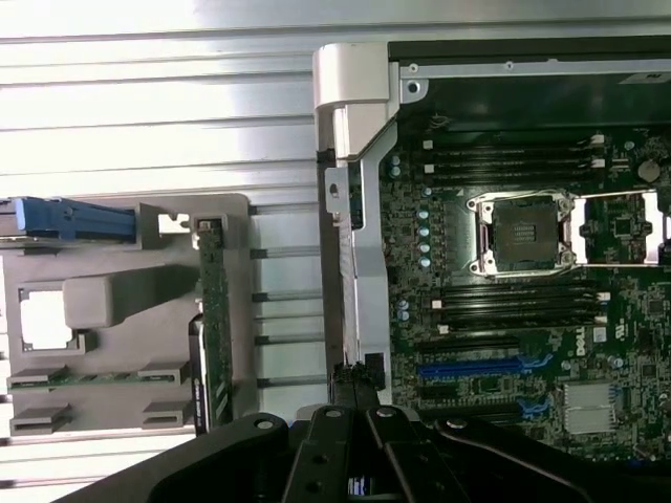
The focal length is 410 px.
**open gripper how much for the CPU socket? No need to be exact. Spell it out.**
eight centimetres

